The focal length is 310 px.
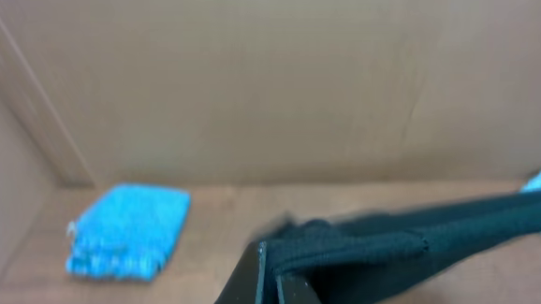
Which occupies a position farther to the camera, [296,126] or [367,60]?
[296,126]

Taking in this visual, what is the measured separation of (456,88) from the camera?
66.9 cm

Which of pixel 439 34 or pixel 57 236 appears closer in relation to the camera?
pixel 439 34

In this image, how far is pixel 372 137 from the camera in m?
0.754

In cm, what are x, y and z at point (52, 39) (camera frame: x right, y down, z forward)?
(-40.4, -20.8, 55.8)

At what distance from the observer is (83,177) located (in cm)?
81.6

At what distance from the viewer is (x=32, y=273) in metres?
0.665

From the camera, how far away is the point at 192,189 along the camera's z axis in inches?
33.13

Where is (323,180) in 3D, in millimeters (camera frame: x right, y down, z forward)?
(149, 82, 858)

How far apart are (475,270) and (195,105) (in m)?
0.724

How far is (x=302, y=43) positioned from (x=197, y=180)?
46.7 centimetres

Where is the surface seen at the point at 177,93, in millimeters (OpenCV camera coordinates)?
(-198, -126, 647)

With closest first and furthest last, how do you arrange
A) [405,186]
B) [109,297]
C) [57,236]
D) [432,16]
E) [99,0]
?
[99,0], [432,16], [109,297], [57,236], [405,186]

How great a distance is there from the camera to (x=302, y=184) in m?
0.857

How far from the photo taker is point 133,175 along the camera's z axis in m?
0.814

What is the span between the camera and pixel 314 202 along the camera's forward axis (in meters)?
0.810

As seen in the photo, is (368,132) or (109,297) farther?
(368,132)

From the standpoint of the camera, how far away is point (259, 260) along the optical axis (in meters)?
0.079

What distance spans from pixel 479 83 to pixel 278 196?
543 mm

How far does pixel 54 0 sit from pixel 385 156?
30.66 inches

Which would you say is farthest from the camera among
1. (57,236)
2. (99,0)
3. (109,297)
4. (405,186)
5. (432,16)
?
(405,186)

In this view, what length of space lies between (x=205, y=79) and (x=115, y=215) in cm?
38.9

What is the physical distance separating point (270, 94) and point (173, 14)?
243 millimetres
